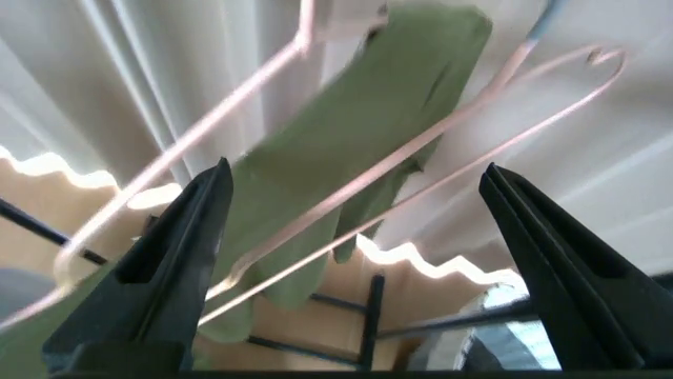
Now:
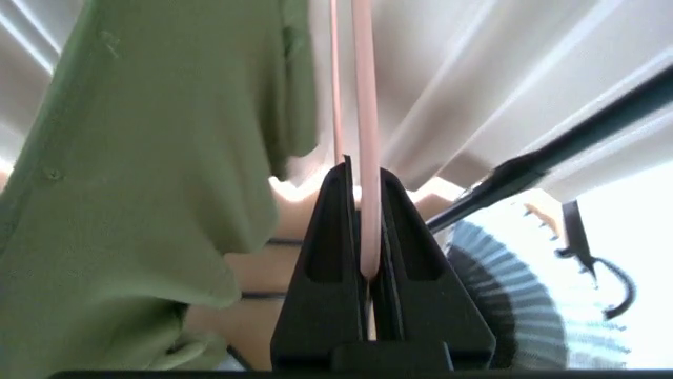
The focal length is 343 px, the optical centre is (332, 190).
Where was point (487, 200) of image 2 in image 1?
[523, 316]
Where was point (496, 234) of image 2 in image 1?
[518, 336]
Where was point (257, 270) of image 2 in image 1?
[270, 317]
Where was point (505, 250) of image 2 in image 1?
[525, 354]
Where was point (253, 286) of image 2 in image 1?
[264, 333]
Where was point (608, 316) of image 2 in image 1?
out of view
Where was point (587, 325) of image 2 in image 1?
out of view
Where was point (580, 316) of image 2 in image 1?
out of view
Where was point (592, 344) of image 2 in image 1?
out of view
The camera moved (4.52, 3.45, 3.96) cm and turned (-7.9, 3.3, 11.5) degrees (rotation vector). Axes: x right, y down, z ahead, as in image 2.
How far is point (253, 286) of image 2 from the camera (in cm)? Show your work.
In image 1: (264, 333)
Lens distortion: small
With the camera's turn undone = (264, 333) rotated by (7.9, -3.3, -11.5) degrees = (271, 294)
Shift in x = 271 − 253 = 18 px
Pixels from centre = 271 − 332 = -61 px
Depth = (focal length × move right − pixels from centre × move ahead) ÷ shift = (343 × 4.52 − (-61) × 3.96) ÷ 18 = (1550.36 − (-241.56)) ÷ 18 = 1791.92 ÷ 18 = 99.6 cm
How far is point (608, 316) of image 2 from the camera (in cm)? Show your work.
In image 1: out of view, so can't triangulate
Depth by eye ≈ 64.8 cm
